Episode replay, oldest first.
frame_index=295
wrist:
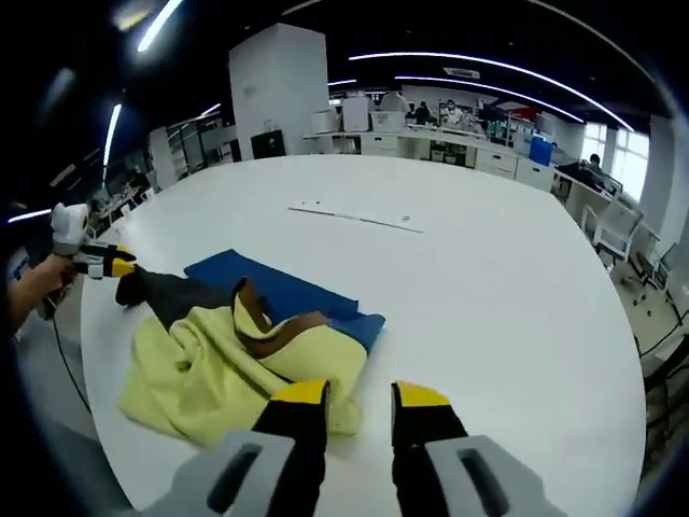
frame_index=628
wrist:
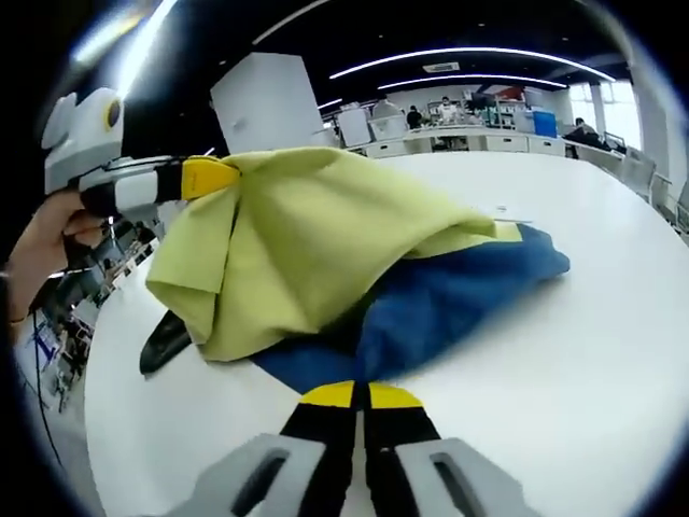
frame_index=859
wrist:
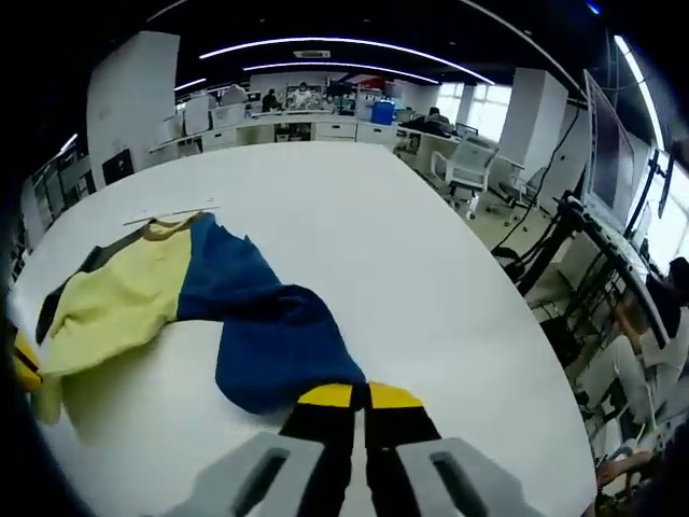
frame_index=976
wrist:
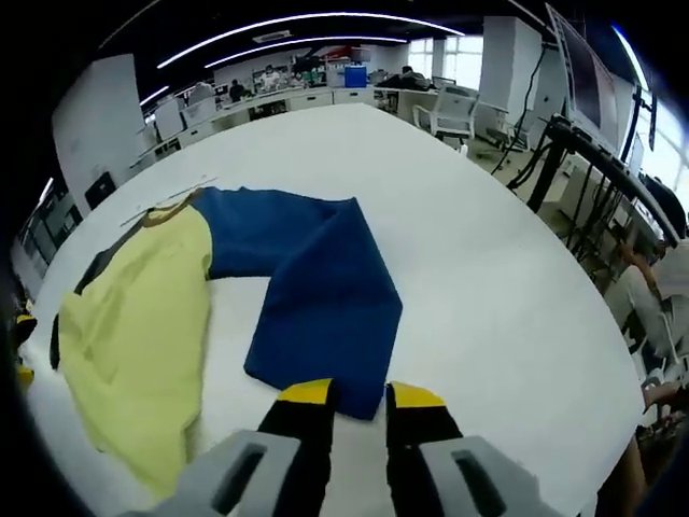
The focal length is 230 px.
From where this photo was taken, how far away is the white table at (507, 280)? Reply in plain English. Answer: Its depth is about 166 millimetres.
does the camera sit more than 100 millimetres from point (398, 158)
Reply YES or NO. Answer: YES
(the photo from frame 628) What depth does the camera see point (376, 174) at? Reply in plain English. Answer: Roughly 124 millimetres from the viewpoint.
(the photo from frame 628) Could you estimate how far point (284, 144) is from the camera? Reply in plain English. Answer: Point (284, 144) sits about 2341 millimetres away.
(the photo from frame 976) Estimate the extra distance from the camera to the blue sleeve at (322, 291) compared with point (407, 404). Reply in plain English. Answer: 74 millimetres.
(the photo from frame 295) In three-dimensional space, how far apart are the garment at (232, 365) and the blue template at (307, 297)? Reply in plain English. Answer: It's about 119 millimetres.
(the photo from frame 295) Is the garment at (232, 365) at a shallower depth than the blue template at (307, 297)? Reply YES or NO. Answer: YES
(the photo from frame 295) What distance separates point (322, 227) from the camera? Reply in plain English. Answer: Approximately 401 millimetres.
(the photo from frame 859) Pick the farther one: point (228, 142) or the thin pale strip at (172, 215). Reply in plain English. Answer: Point (228, 142) sits farther back.
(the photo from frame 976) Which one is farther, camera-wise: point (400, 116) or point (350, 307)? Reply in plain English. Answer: Point (400, 116), I'd say.
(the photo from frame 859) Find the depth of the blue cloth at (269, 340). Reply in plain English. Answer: Somewhere near 160 millimetres.
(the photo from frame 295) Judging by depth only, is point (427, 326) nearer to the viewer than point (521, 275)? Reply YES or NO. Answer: YES
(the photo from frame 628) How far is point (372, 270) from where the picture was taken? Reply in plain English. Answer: It's 118 millimetres away.
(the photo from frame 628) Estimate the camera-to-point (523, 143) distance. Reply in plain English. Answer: It's about 1299 millimetres away.
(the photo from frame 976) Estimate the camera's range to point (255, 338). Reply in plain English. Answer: Its depth is about 141 millimetres.
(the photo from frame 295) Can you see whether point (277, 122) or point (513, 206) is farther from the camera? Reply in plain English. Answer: Point (277, 122) is deeper.
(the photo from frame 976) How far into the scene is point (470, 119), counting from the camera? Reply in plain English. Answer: I'd estimate 1631 millimetres.
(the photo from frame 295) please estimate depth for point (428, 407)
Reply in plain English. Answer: 81 millimetres, roughly.
